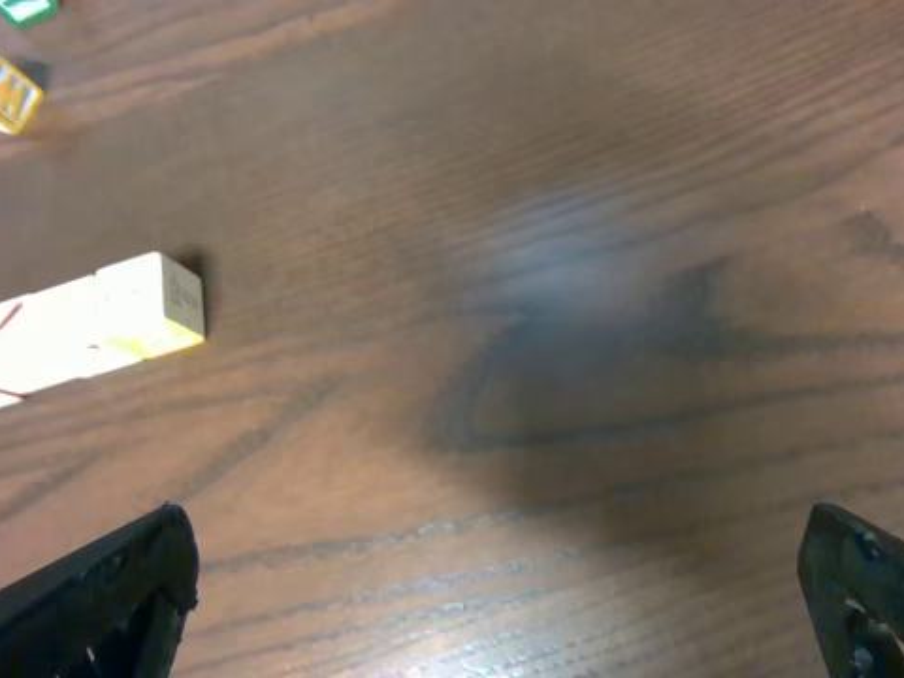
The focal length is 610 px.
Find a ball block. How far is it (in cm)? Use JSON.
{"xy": [151, 294], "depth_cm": 23.8}
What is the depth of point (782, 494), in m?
0.204
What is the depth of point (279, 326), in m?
0.258
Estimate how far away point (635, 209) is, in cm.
24.6
